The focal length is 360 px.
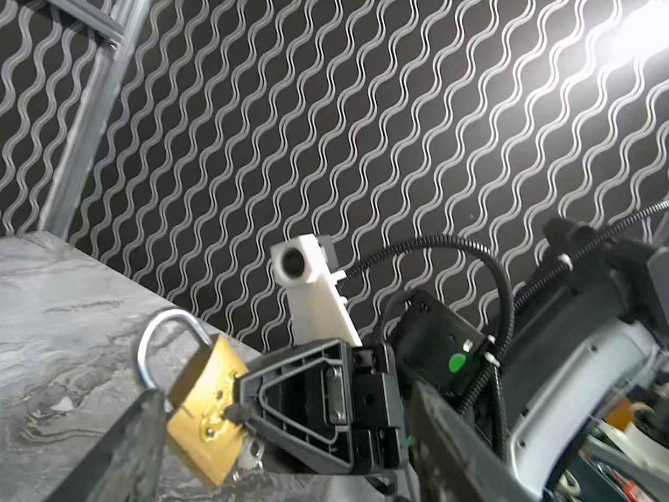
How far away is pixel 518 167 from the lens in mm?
642

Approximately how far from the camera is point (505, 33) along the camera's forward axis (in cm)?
60.0

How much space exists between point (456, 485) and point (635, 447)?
1.329 metres

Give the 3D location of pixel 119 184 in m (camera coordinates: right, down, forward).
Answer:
(-0.451, -0.130, 0.695)

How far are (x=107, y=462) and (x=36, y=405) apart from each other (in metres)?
0.417

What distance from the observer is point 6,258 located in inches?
20.64

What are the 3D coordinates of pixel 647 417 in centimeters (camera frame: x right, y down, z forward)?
(83.6, 41.0, 116.2)

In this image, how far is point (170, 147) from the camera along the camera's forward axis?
0.675 metres

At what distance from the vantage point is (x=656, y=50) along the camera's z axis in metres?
0.607

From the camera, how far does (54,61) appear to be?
53.7cm

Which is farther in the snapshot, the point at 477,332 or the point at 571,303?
the point at 571,303

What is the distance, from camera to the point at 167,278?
0.725 m

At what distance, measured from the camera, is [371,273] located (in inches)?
27.24

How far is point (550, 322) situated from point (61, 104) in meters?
0.798

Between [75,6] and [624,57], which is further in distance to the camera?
[624,57]

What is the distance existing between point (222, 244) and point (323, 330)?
0.488 m

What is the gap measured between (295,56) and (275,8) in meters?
0.092

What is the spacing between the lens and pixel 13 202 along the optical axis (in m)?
0.587

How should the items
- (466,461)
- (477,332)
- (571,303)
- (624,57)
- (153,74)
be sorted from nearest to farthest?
(466,461) < (477,332) < (571,303) < (624,57) < (153,74)

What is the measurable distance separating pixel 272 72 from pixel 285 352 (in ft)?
1.828

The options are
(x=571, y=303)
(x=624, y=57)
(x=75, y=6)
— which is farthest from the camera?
(x=624, y=57)

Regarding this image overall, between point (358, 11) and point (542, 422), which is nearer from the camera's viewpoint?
point (542, 422)

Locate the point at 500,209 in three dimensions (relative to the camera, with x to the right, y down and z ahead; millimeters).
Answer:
(281, -72, 658)
